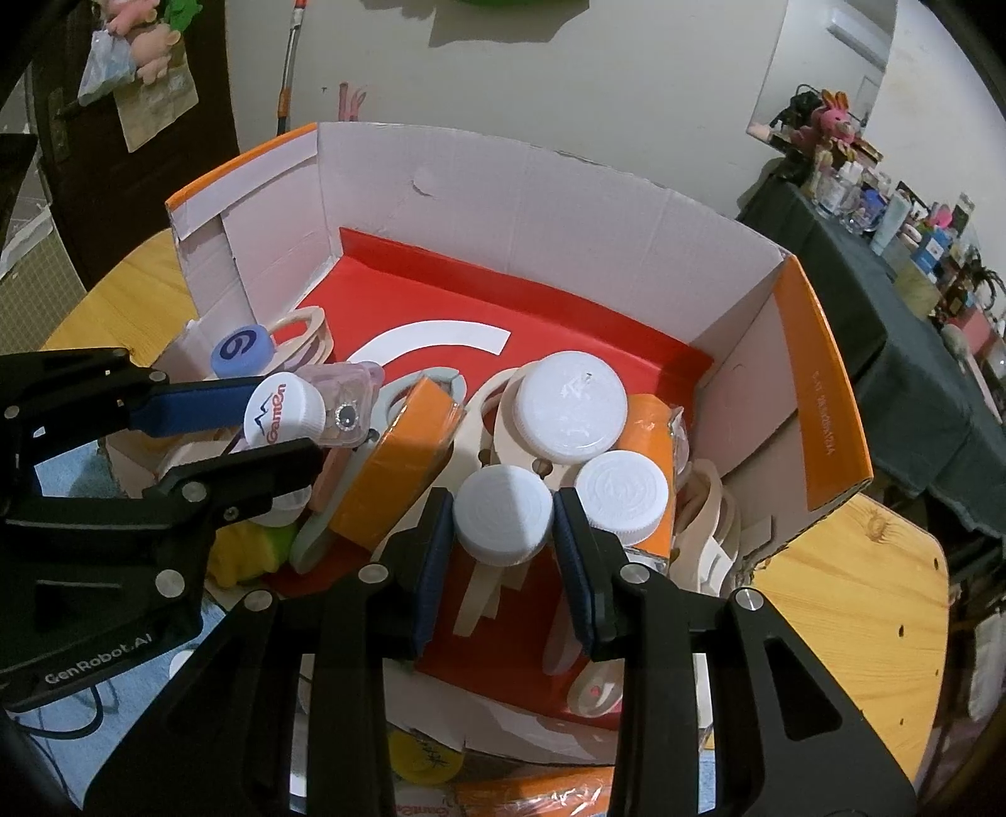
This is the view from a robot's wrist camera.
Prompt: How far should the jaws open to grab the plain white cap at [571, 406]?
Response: Approximately 3.9 cm.

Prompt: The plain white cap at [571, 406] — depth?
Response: Approximately 12.9 cm.

